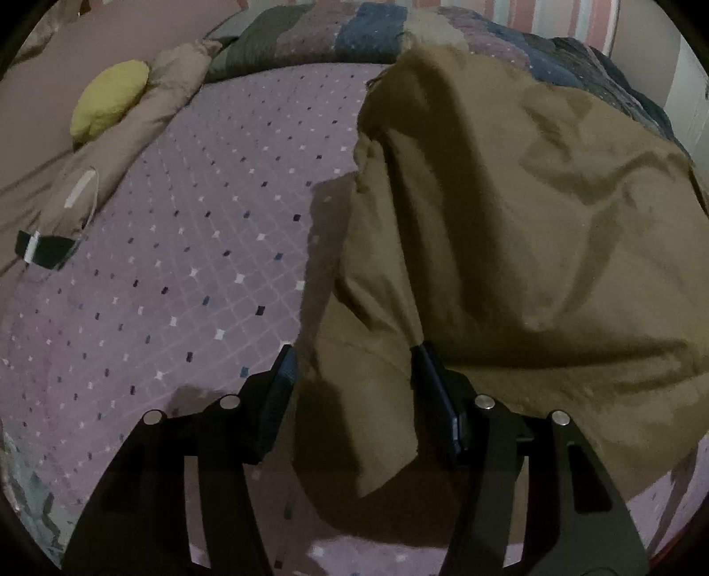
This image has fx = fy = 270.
What's the depth of pixel (173, 100) in this frame? No need to be exact. Tell me briefly.
In camera coordinates, pixel (173, 100) has a depth of 19 inches.

What is the distance between the camera and pixel (351, 261)? No need to be exact. Use a full sentence.
The distance between the camera and pixel (351, 261) comes out to 4 inches.

the depth at pixel (259, 272)? No need to be exact. Use a full sentence.
The estimated depth of pixel (259, 272) from the camera is 8 inches.

How far is pixel (541, 324) from where the picture was taken? No need to be exact. Tell me briefly.
The camera sees pixel (541, 324) at a depth of 3 inches.

Looking at this photo, is pixel (371, 270) or pixel (179, 391) farther from where the picture was taken? Use a full sentence.
Measured from the camera, the farther of pixel (371, 270) and pixel (179, 391) is pixel (179, 391).

From the camera, how far is pixel (434, 224)? No need to be exact. Use a full sentence.
In this image, the depth of pixel (434, 224) is roughly 4 inches.

